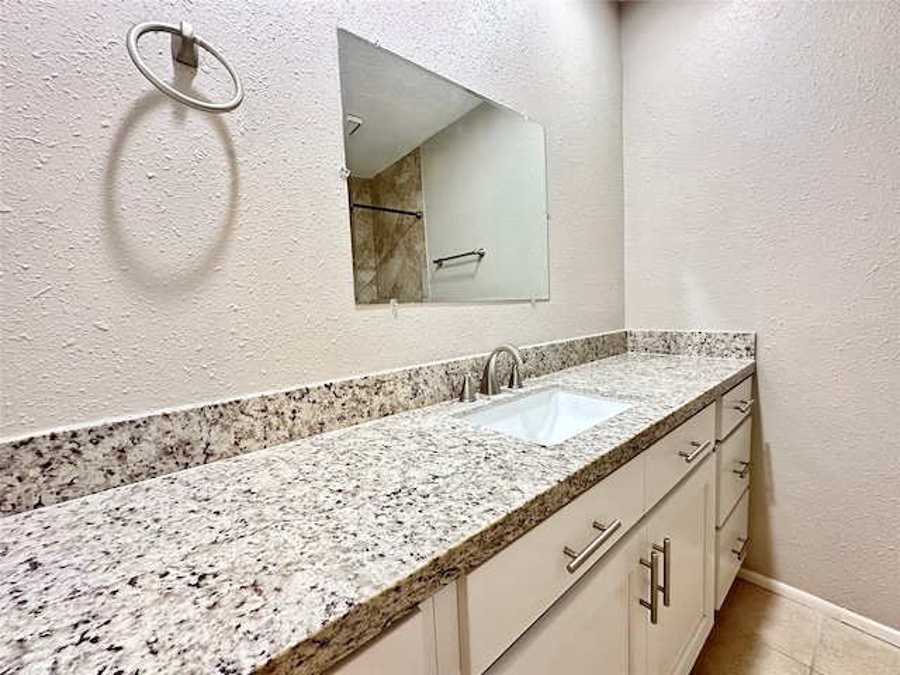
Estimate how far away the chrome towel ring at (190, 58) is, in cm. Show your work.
Opposite edges: (137, 24), (231, 112)
True size ~ 18.6 cm
Size in pixels = sqrt((231 - 137)**2 + (112 - 24)**2) = 129 px
Focal length ~ 390 px
Distance = focal length * true size / size in pixels = 390 * 18.6 / 129 = 56.2 cm
